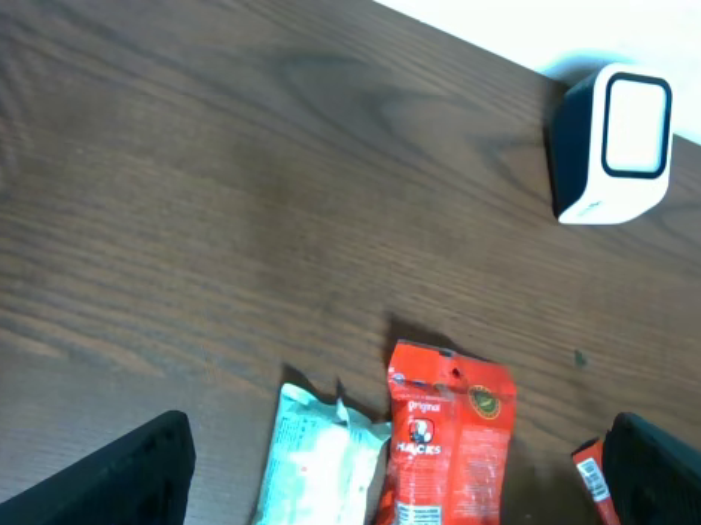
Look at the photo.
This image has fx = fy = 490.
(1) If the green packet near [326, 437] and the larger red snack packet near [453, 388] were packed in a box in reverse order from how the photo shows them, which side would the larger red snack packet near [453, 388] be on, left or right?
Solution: left
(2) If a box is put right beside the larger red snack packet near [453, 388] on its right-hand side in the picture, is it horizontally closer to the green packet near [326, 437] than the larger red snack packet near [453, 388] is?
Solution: no
